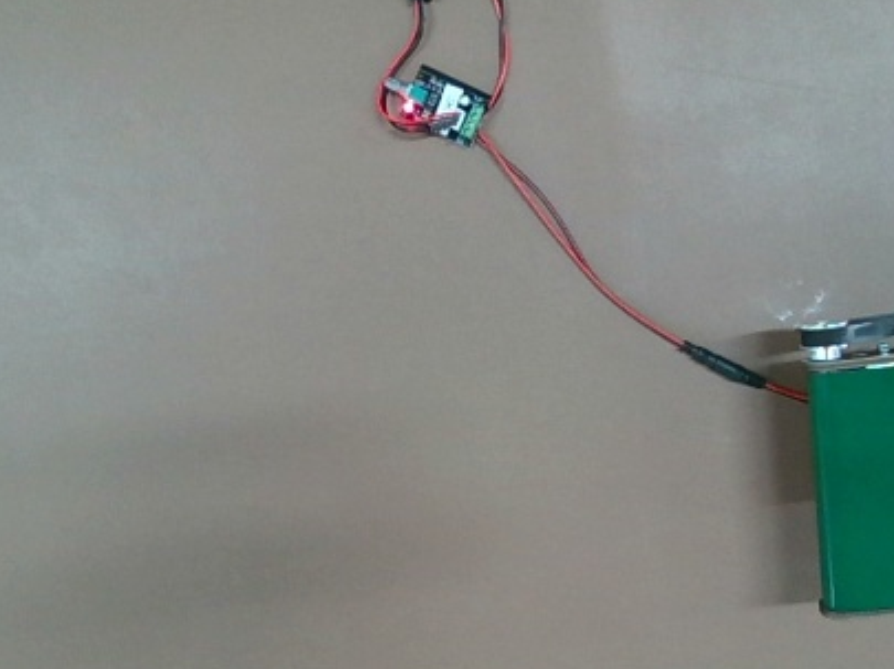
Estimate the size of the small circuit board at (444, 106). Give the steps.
Real span ≈ 5.0 cm
Edge pixels: (406, 90), (479, 122)
Span in pixels = √((479 − 406)² + (122 − 90)²) = 80 px
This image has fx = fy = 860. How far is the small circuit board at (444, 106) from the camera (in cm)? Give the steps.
Depth = focal length × real span / span in pixels = 860 × 5.0 / 80 = 53.8 cm
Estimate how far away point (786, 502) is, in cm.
57.5
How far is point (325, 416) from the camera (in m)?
0.583
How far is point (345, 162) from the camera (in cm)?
55.5
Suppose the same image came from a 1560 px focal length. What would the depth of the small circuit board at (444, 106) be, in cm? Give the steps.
Depth = focal length × real span / span in pixels = 1560 × 5.0 / 80 = 97.5 cm
